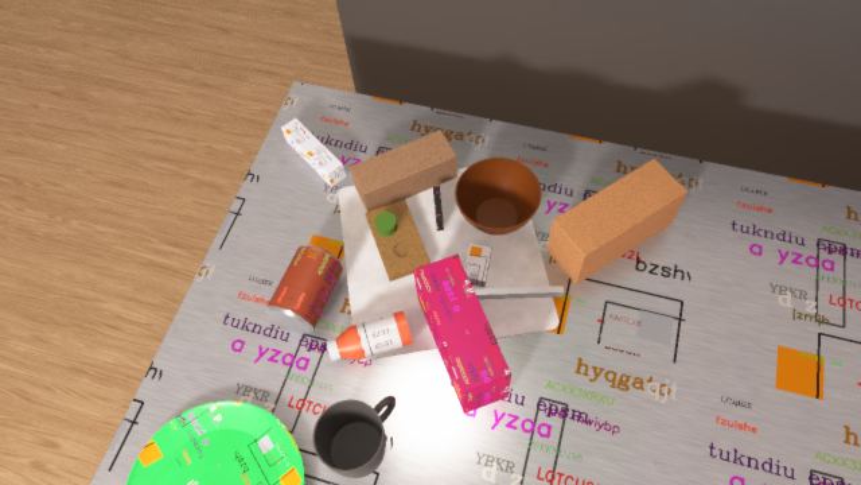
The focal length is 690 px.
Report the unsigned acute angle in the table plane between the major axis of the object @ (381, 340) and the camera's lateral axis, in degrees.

17

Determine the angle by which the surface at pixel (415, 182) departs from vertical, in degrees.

0

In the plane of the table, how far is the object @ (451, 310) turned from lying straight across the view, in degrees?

70

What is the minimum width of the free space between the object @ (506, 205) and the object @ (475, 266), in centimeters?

2

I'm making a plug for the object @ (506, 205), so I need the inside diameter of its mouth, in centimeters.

12

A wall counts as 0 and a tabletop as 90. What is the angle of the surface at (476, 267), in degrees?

90

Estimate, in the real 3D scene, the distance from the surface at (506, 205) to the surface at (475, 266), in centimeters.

13

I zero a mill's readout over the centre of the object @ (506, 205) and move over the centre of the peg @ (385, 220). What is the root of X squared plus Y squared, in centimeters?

17

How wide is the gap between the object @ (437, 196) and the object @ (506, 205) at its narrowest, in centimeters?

3

